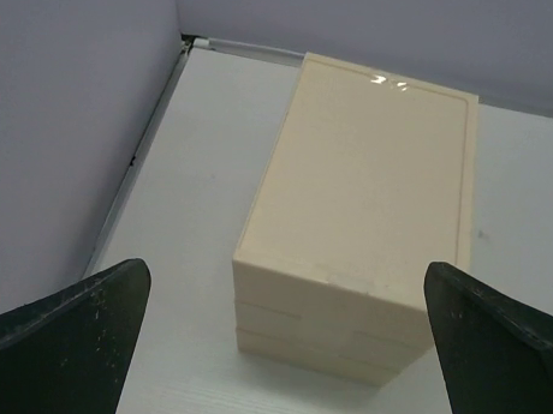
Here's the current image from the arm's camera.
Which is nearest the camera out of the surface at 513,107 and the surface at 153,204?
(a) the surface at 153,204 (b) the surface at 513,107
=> (a)
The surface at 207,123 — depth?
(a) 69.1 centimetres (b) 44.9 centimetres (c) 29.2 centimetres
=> (a)
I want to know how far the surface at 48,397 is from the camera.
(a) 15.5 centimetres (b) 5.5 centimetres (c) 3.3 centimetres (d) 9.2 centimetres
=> (d)
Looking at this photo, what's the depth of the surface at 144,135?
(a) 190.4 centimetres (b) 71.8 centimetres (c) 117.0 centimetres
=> (b)
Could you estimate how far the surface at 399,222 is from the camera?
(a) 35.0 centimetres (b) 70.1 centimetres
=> (a)
